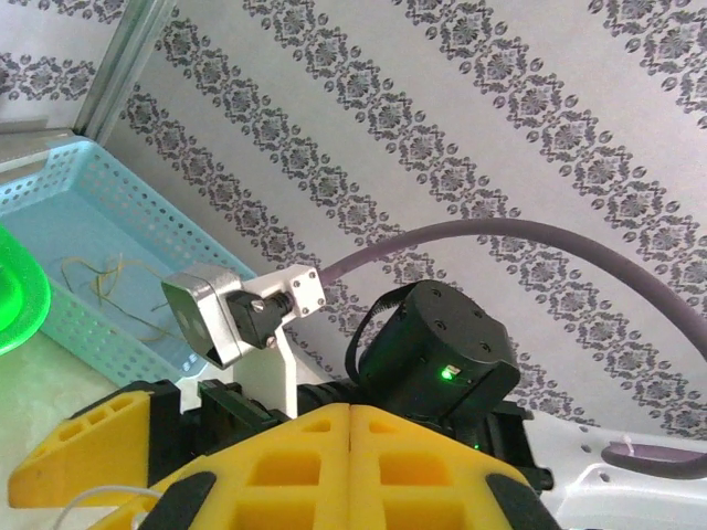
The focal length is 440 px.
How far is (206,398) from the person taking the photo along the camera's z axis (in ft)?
0.705

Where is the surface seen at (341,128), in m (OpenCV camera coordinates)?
(-0.006, -0.196, 0.607)

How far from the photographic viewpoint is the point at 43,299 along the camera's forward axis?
0.361 metres

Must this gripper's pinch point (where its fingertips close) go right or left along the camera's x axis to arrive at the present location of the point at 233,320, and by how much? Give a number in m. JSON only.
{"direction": "left", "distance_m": 0.048}

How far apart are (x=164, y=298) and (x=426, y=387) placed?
17.73 inches

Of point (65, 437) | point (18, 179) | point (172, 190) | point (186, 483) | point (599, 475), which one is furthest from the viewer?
point (172, 190)

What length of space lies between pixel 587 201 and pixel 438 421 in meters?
0.437

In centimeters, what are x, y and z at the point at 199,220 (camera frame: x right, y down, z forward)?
(-24.7, -8.1, 73.1)

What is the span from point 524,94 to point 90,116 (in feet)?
2.127

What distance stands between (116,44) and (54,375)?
1.574 feet

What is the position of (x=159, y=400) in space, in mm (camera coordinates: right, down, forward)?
(-94, 66, 217)

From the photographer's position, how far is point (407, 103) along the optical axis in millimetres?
569

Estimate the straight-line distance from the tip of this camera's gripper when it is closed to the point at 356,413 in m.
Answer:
0.010

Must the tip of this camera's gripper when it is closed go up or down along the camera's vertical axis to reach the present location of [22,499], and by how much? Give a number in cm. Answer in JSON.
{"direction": "down", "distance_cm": 6.2}

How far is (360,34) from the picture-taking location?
0.555 metres

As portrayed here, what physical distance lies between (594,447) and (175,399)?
0.255 meters

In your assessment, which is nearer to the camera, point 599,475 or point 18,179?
point 599,475

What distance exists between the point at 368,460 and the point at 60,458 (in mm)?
183

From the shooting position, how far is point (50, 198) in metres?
0.549

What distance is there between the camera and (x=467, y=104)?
547mm

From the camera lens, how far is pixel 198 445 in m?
0.227

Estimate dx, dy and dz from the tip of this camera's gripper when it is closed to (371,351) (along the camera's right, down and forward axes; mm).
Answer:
(13, 11, 141)

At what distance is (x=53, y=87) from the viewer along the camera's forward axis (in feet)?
1.997

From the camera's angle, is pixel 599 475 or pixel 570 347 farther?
pixel 570 347

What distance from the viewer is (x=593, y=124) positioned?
513 millimetres

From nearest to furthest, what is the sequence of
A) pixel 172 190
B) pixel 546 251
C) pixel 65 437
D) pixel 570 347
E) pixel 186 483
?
pixel 186 483
pixel 65 437
pixel 546 251
pixel 570 347
pixel 172 190
